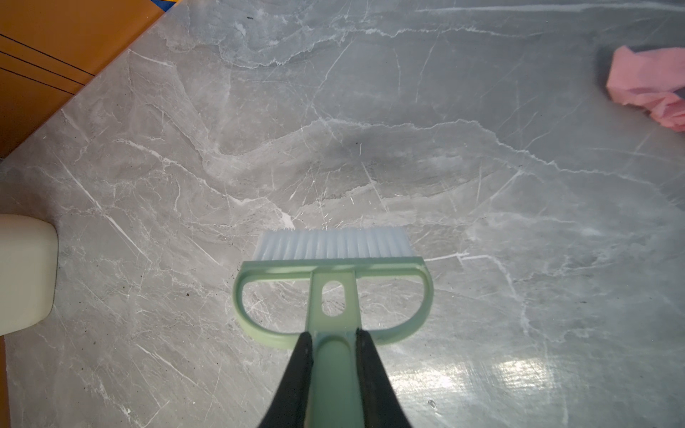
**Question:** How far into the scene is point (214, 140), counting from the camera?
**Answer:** 308 mm

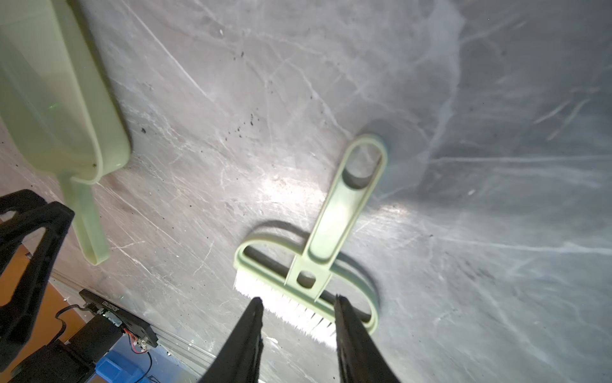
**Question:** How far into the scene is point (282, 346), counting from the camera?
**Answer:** 222 mm

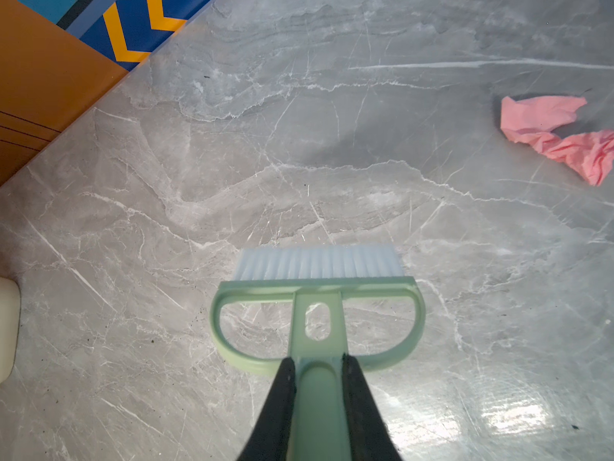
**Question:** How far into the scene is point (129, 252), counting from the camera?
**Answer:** 385 mm

